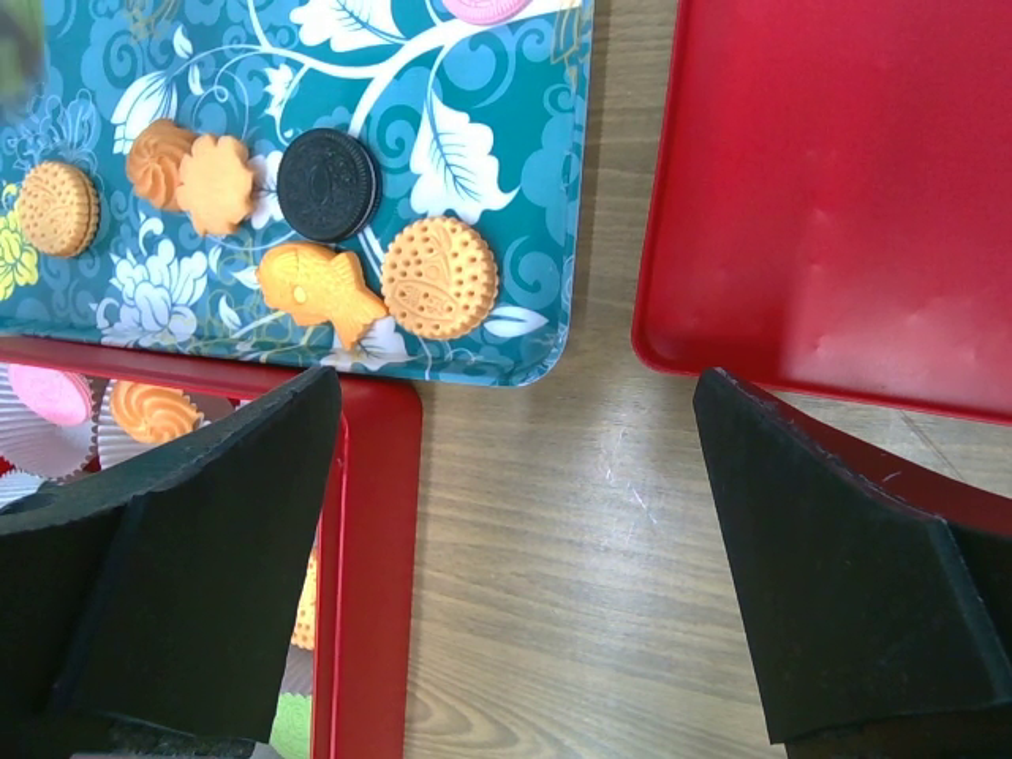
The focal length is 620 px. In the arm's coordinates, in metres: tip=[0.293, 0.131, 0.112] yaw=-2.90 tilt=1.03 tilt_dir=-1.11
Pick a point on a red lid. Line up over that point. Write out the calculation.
Red lid: pixel (827, 253)
Going straight down, the gripper lands at: (598, 450)
Offset right in the picture ≈ 0.083 m
Offset up in the picture ≈ 0.065 m
Picture right, in the arm's axes = (cos(yaw), sin(yaw)) = (cos(-2.90), sin(-2.90)) = (-0.971, -0.239)
Picture up, in the arm's axes = (-sin(yaw), cos(yaw)) = (0.239, -0.971)
Move = offset right * picture right + offset up * picture up = 0.083 * (-0.971, -0.239) + 0.065 * (0.239, -0.971) = (-0.065, -0.083) m
Target = tip + move = (0.293, 0.131) + (-0.065, -0.083) = (0.228, 0.048) m
Length of the move = sqrt((-0.065)^2 + (-0.083)^2) = 0.105 m
Already lined up (within 0.02 m)? 0.105 >= 0.02, so no
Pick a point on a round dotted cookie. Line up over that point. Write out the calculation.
Round dotted cookie: pixel (57, 201)
Going straight down, the gripper lands at: (598, 450)
Offset right in the picture ≈ -0.264 m
Offset up in the picture ≈ 0.126 m
Picture right, in the arm's axes = (cos(yaw), sin(yaw)) = (cos(-2.90), sin(-2.90)) = (-0.971, -0.239)
Picture up, in the arm's axes = (-sin(yaw), cos(yaw)) = (0.239, -0.971)
Move = offset right * picture right + offset up * picture up = -0.264 * (-0.971, -0.239) + 0.126 * (0.239, -0.971) = (0.286, -0.059) m
Target = tip + move = (0.293, 0.131) + (0.286, -0.059) = (0.579, 0.072) m
Length of the move = sqrt(0.286^2 + (-0.059)^2) = 0.292 m
Already lined up (within 0.02 m)? 0.292 >= 0.02, so no
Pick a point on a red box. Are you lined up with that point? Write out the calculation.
Red box: pixel (370, 509)
Going straight down, the gripper lands at: (598, 450)
Offset right in the picture ≈ -0.079 m
Offset up in the picture ≈ -0.022 m
Picture right, in the arm's axes = (cos(yaw), sin(yaw)) = (cos(-2.90), sin(-2.90)) = (-0.971, -0.239)
Picture up, in the arm's axes = (-sin(yaw), cos(yaw)) = (0.239, -0.971)
Move = offset right * picture right + offset up * picture up = -0.079 * (-0.971, -0.239) + (-0.022) * (0.239, -0.971) = (0.071, 0.040) m
Target = tip + move = (0.293, 0.131) + (0.071, 0.040) = (0.364, 0.171) m
Length of the move = sqrt(0.071^2 + 0.040^2) = 0.081 m
Lined up (within 0.02 m)? 0.081 >= 0.02, so no
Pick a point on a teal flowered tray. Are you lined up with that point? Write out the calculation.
Teal flowered tray: pixel (468, 114)
Going straight down, the gripper lands at: (598, 450)
Offset right in the picture ≈ -0.042 m
Offset up in the picture ≈ 0.131 m
Picture right, in the arm's axes = (cos(yaw), sin(yaw)) = (cos(-2.90), sin(-2.90)) = (-0.971, -0.239)
Picture up, in the arm's axes = (-sin(yaw), cos(yaw)) = (0.239, -0.971)
Move = offset right * picture right + offset up * picture up = -0.042 * (-0.971, -0.239) + 0.131 * (0.239, -0.971) = (0.072, -0.117) m
Target = tip + move = (0.293, 0.131) + (0.072, -0.117) = (0.365, 0.014) m
Length of the move = sqrt(0.072^2 + (-0.117)^2) = 0.137 m
Lined up (within 0.02 m)? 0.137 >= 0.02, so no
